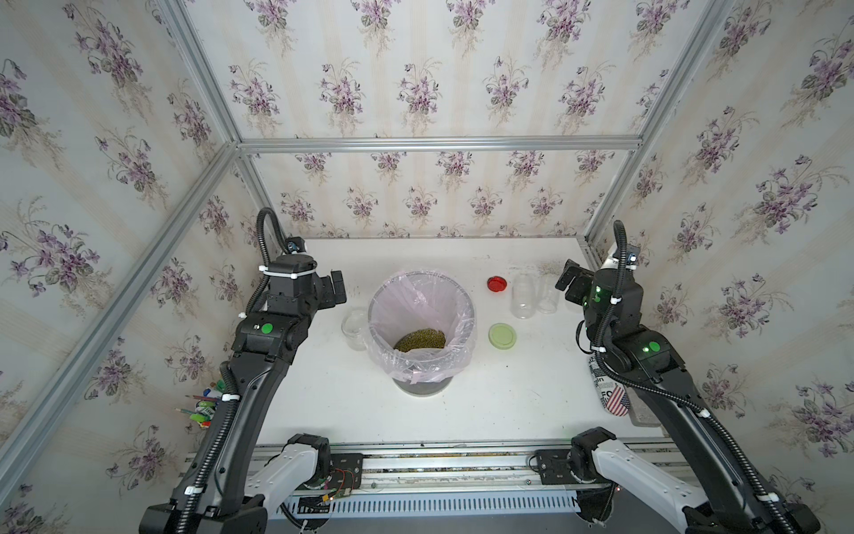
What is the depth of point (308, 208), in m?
1.16
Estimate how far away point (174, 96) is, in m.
0.74
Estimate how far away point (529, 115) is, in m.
0.94
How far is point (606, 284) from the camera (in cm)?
49.8
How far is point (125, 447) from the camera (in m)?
0.62
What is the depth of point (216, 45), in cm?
78.8
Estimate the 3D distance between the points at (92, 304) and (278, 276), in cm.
36.5
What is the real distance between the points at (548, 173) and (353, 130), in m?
0.64
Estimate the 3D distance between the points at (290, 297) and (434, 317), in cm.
43.9
